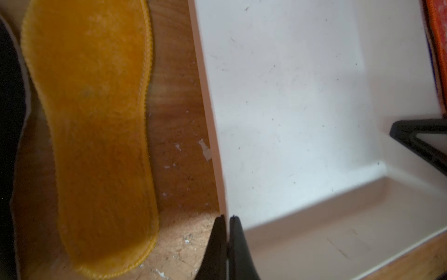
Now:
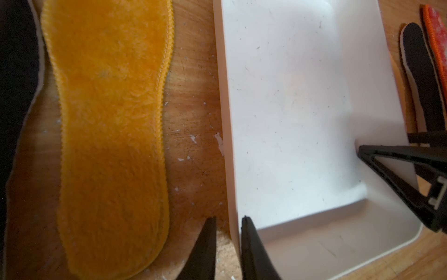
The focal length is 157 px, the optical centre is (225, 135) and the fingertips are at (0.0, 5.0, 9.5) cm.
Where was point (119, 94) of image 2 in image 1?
[102, 112]
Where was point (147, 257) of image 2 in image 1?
[140, 255]
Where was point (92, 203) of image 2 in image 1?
[87, 213]
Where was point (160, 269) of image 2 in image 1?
[153, 263]
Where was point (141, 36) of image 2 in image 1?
[120, 52]
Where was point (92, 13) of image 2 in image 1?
[71, 34]
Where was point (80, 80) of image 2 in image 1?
[64, 102]
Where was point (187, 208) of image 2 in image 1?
[176, 211]
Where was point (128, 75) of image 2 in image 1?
[110, 93]
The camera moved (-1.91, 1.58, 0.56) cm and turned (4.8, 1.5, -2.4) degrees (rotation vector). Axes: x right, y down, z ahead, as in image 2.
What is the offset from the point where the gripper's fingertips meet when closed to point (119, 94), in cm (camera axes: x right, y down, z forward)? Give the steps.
Match in image 1: (102, 112)
Lens distortion: small
Without the rotation = (102, 112) rotated by (-4.8, -1.5, 2.4) degrees = (97, 120)
Parallax in y = 120 - 94 = 26 px
Pixels from centre = 120 - 135 = -15 px
Depth = (focal length · move down - pixels from centre · move ahead) / parallax = (157 · 1.58 - (-15) · 0.56) / 26 = (248.06 - (-8.4)) / 26 = 256.46 / 26 = 9.9 cm
Right of the camera ≈ -6.7 cm
Down from the camera ≈ -2.4 cm
From the fingertips = (right, down, depth) - fingertips = (-6.7, -2.4, 9.9) - (0.0, 5.0, 9.5) = (-6.7, -7.4, 0.4) cm
Between the fingers? no
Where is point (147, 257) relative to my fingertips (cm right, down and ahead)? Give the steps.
Match in image 1: (140, 255)
Lens distortion: small
Without the rotation = (140, 255) rotated by (-4.8, -1.5, 2.4) degrees = (122, 275)
Parallax in x = 122 - 147 = -25 px
Pixels from centre = 122 - 225 = -103 px
Depth = (focal length · move right - pixels from centre · move ahead) / parallax = (157 · (-1.91) - (-103) · 0.56) / (-25) = (-299.87 - (-57.68)) / (-25) = -242.19 / (-25) = 9.7 cm
Right of the camera ≈ -4.9 cm
Down from the camera ≈ 7.1 cm
From the fingertips = (right, down, depth) - fingertips = (-4.9, 7.1, 9.7) - (0.0, 5.0, 9.5) = (-4.9, 2.1, 0.2) cm
Between the fingers? no
